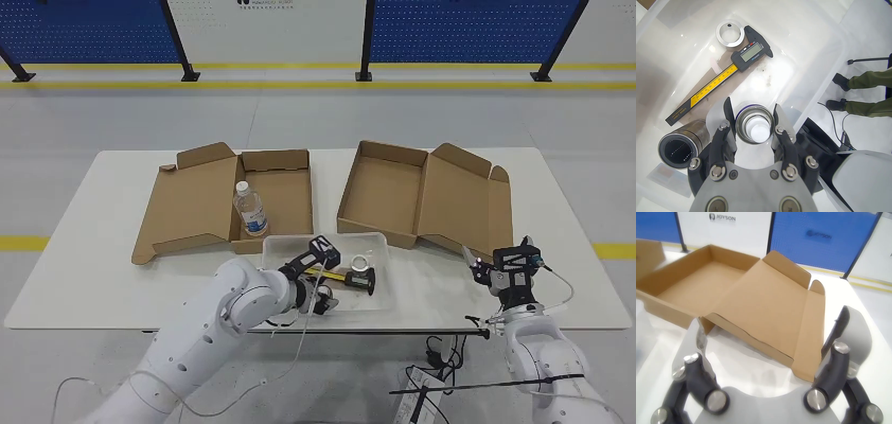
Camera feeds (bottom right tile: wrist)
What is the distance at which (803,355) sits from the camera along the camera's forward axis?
291 mm

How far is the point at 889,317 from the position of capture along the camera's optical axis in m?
1.87

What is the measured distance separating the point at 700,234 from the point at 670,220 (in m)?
0.51

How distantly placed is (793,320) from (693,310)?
264mm

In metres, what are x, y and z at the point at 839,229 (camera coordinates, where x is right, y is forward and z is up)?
(1.161, 1.845, 1.352)

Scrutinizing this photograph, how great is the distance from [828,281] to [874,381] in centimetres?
40.4

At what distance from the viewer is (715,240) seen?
7.037 ft

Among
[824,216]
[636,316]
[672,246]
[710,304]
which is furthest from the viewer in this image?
[672,246]

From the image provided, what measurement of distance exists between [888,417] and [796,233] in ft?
7.54

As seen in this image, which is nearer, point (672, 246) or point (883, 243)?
point (883, 243)

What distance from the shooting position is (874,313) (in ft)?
6.15

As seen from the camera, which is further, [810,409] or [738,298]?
[738,298]

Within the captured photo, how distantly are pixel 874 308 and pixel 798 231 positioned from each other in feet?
5.64

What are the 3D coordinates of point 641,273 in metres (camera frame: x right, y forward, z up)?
(-0.390, 0.405, 0.141)

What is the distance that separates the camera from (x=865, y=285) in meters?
2.41

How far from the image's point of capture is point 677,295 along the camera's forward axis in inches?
15.08

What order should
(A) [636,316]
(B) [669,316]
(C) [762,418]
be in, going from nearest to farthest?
(C) [762,418]
(A) [636,316]
(B) [669,316]

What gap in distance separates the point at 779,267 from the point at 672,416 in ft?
1.59

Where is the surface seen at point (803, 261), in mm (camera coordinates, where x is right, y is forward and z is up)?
(694, 2275, 1010)

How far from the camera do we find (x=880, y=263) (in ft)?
7.13

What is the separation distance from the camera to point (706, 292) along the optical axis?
1.331ft

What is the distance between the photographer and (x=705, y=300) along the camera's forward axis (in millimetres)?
383

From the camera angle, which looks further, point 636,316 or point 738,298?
point 738,298
